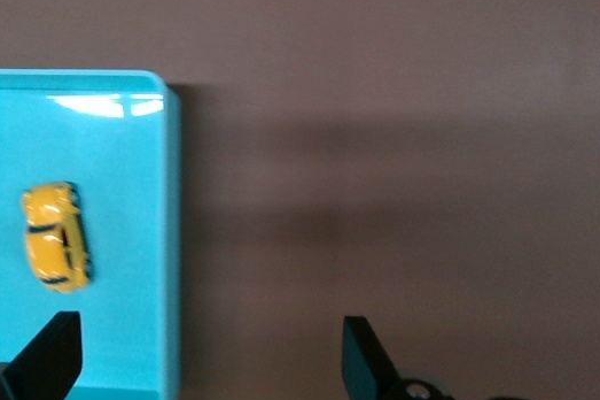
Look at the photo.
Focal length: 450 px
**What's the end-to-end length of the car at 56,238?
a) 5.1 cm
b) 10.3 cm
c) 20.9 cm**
b

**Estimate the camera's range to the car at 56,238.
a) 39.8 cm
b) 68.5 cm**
a

